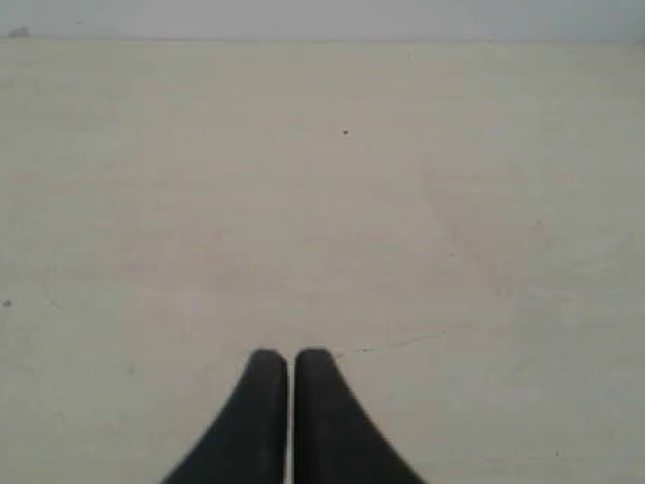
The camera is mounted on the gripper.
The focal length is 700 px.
Q1. Work out how much farther the point at (293,237) lies from the camera than the point at (316,375) does. [cm] A rough figure will do. Digits only.
A1. 32

Q2. Work out how much farther the point at (577,330) lies from the camera than the point at (386,453) does. [cm] A rough figure will do. Digits only.
A2. 29

Q3. Work out how much farther the point at (236,24) lies from the camera than the point at (239,351) does. [cm] A rough figure will do. Digits only.
A3. 30

Q4. Please tell me the depth of the point at (149,197) as seen from the camera. [cm] A rough figure will do. Digits only.
A4. 45

Q5. Now find how far the point at (386,453) is from the point at (316,375). [cm] A rough figure will do. Digits only.
A5. 2

